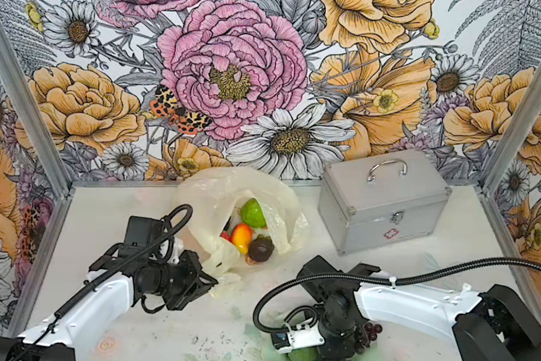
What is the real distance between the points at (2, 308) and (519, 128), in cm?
130.7
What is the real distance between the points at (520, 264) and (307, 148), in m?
0.74
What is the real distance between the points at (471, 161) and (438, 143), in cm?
12.8
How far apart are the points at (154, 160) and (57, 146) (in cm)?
25.4
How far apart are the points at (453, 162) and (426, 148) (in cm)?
10.5
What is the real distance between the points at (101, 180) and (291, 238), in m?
0.62
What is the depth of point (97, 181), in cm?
129.7
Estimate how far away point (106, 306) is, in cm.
58.0
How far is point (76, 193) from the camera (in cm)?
123.2
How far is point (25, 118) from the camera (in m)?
1.08
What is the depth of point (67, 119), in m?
1.13
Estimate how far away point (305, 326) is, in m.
0.80
